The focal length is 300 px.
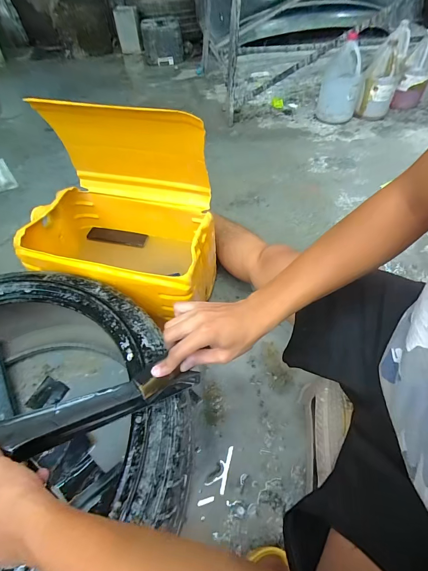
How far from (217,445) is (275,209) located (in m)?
0.755

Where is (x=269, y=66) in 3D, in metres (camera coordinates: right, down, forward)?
(0.343, -1.358, 1.836)

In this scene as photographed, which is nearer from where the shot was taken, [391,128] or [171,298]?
[171,298]

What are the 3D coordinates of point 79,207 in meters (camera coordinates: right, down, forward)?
(-0.353, -0.204, 0.774)

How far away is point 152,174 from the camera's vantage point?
2.175 ft

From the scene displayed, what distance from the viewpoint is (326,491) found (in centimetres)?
32.1

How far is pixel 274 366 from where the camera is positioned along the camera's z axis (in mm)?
682

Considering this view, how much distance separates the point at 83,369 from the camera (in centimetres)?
68.4

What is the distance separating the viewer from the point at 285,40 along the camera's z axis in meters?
2.008

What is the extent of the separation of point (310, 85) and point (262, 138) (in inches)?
24.30

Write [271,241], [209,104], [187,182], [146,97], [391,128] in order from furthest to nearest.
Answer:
[146,97] → [209,104] → [391,128] → [271,241] → [187,182]

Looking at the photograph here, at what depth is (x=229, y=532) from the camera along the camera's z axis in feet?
1.632

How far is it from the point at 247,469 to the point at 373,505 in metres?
0.320

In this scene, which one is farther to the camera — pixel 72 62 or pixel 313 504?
pixel 72 62

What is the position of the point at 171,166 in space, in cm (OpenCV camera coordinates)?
(-9.3, -25.9, 64.5)

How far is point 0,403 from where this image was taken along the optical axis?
1.989ft

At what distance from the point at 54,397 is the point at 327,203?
1000 millimetres

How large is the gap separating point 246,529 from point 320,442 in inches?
8.44

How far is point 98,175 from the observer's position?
2.290ft

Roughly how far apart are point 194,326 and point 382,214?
0.798ft

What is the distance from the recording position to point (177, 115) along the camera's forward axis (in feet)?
1.655

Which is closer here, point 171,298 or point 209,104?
point 171,298

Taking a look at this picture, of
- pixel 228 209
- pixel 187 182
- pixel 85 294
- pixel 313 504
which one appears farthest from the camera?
pixel 228 209
